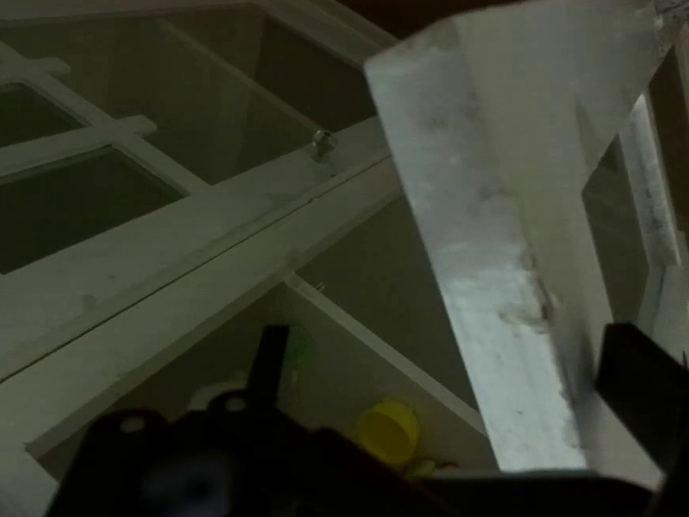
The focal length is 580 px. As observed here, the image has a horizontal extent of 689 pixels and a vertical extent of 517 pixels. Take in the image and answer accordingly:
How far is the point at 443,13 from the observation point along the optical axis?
1.085m

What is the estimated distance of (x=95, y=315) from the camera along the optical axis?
0.404 meters

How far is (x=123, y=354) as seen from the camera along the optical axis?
1.333 ft

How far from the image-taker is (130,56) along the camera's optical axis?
760mm

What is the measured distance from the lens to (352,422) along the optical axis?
0.596 metres

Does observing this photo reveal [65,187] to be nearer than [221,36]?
Yes

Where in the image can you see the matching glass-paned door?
(146, 239)

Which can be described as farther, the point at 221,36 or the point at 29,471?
the point at 221,36

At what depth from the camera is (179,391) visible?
52.6 cm

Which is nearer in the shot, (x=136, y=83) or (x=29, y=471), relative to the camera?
(x=29, y=471)

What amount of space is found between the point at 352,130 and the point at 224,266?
0.343 metres

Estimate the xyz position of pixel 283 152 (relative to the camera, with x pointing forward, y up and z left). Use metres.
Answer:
(0.735, 0.134, 0.077)

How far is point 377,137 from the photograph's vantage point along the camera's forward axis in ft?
2.649

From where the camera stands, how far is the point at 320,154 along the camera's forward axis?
0.674m

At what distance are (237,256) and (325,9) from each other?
2.681 ft

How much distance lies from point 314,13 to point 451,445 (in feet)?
2.975

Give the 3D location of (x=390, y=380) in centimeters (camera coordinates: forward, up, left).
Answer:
(55.0, -11.6, -4.3)

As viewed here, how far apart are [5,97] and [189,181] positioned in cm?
20.8
